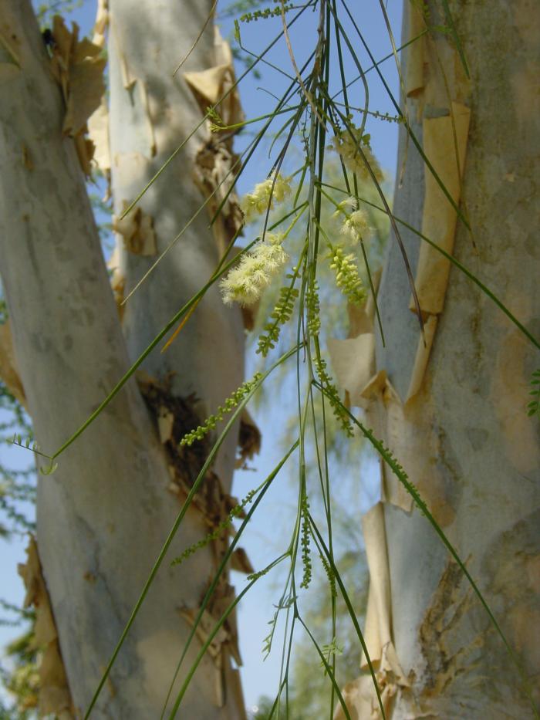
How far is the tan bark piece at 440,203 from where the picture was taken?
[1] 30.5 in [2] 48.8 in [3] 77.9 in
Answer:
[1]
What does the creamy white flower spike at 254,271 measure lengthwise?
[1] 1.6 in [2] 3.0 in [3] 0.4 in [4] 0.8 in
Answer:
[1]
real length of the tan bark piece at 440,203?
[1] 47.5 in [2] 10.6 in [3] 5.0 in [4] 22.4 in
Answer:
[3]
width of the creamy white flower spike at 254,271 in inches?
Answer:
0.7 in
